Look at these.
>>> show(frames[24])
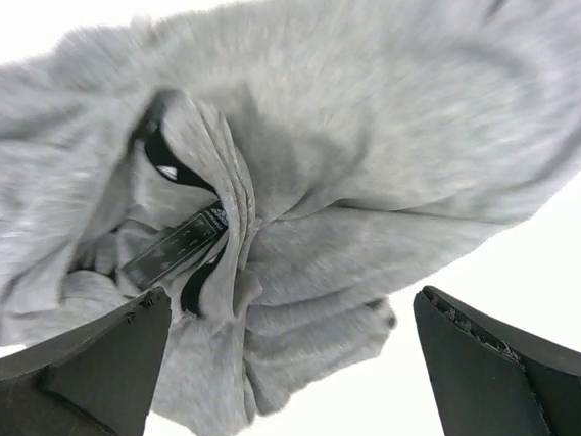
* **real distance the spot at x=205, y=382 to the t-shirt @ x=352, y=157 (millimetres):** 159
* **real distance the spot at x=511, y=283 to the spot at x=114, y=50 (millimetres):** 273
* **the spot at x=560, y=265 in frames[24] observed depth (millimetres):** 246
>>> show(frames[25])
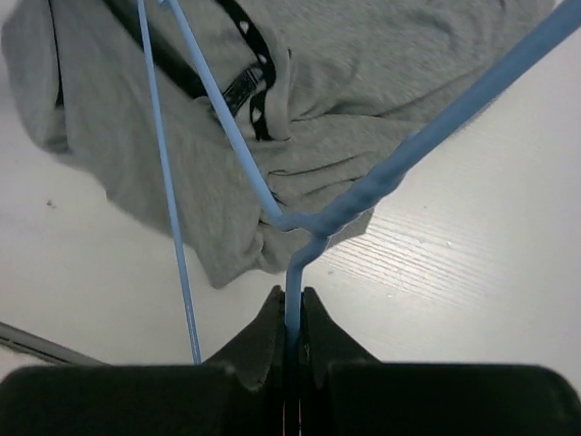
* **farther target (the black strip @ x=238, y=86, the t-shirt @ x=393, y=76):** t-shirt
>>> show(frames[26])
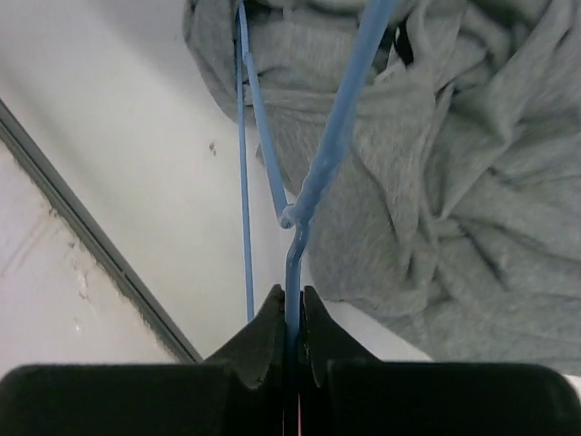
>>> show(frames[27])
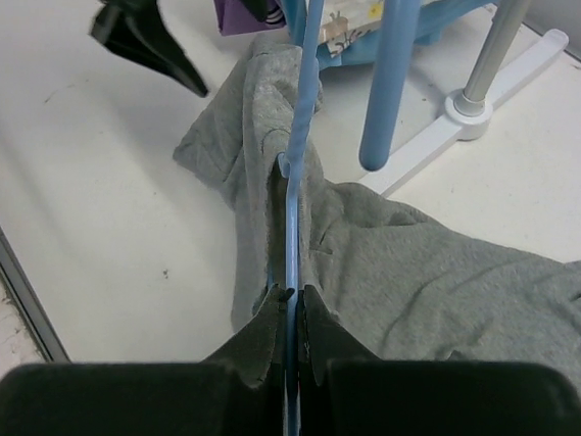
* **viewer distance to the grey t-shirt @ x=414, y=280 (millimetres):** 368
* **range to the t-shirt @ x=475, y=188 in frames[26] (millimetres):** 220
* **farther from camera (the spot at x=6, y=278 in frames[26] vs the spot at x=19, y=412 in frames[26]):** spot at x=6, y=278 in frames[26]
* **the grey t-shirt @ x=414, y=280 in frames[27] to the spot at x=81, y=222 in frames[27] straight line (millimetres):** 353
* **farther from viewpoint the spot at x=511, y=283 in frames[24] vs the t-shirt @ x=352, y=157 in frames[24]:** spot at x=511, y=283 in frames[24]
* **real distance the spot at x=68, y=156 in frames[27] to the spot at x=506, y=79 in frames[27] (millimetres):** 535
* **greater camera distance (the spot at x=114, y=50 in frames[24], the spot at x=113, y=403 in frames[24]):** spot at x=114, y=50 in frames[24]
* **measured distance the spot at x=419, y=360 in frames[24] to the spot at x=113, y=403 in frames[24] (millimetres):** 213
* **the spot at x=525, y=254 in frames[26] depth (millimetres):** 206
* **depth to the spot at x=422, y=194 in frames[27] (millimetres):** 442
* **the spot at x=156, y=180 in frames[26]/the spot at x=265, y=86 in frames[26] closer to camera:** spot at x=265, y=86 in frames[26]
